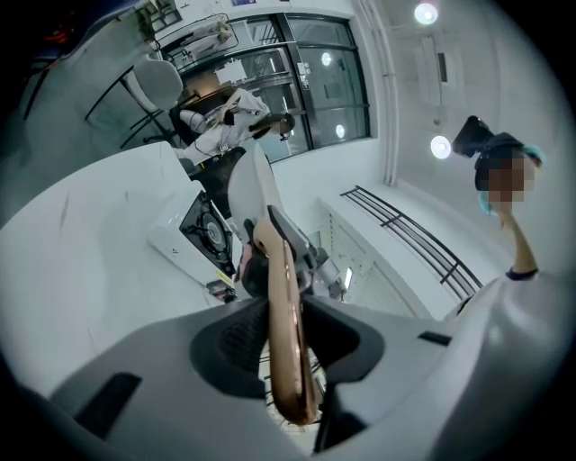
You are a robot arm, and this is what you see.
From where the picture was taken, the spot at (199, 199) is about 0.35 m away.
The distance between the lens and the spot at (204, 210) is 0.36 m.
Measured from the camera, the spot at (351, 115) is 2.63 m away.
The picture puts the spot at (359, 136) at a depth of 3.00 m.
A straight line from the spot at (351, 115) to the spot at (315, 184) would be 2.07 m long.
